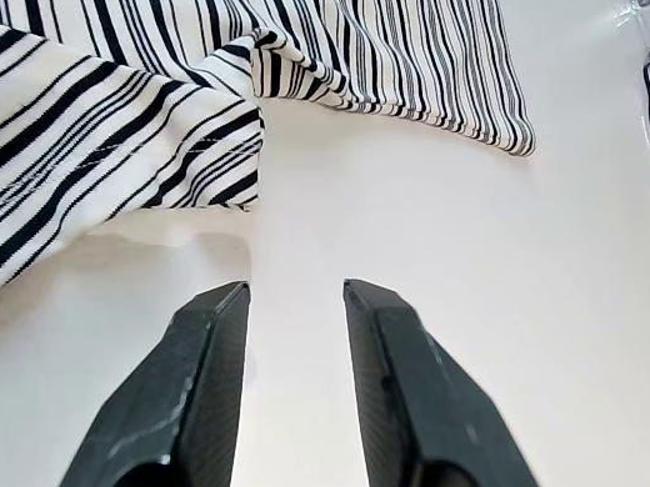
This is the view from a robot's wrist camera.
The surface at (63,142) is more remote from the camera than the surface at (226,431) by 1.2 inches.
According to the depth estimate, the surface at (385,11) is 8.6 inches from the camera.
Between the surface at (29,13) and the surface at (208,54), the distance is 2.1 inches.
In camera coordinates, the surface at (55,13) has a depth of 4.4 inches.
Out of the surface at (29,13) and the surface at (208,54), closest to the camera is the surface at (29,13).
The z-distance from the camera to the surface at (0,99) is 3.7 inches.
